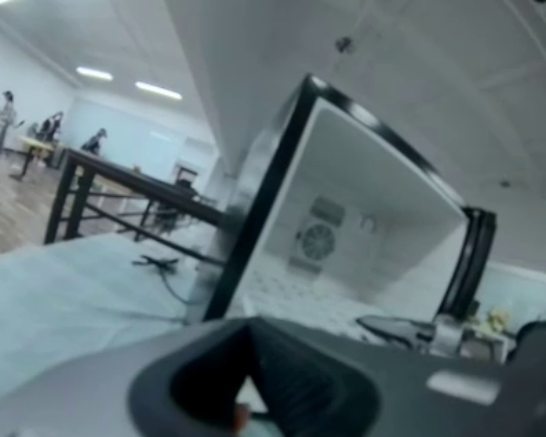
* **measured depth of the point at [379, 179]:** 0.335 metres.
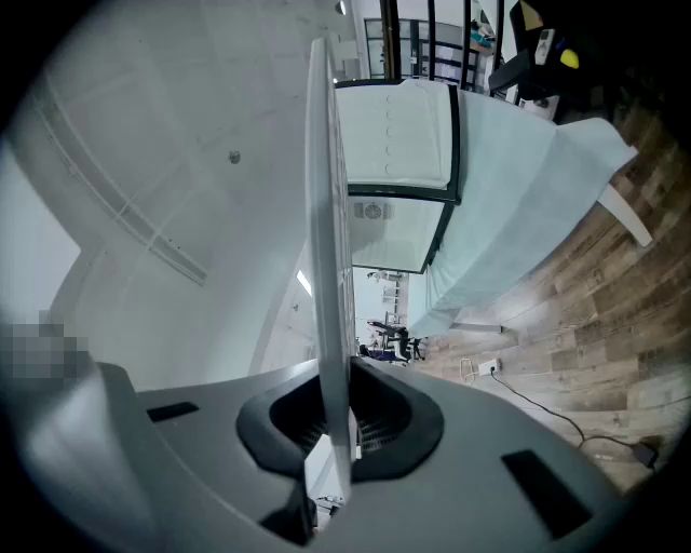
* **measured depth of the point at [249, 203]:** 2.420 metres.
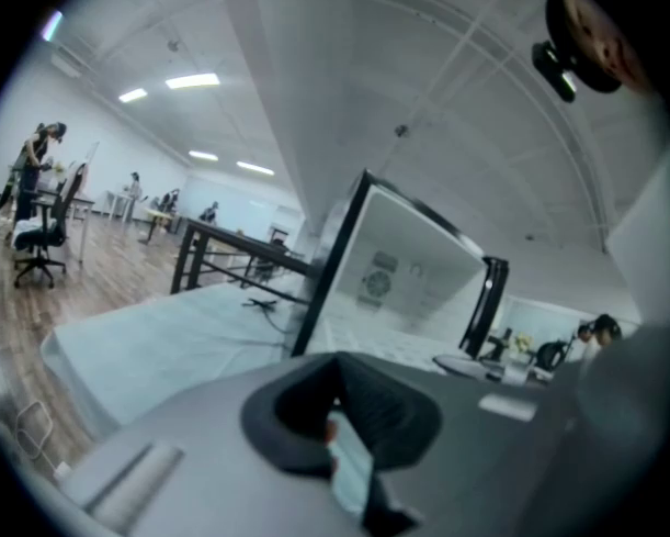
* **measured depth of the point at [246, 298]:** 0.737 metres.
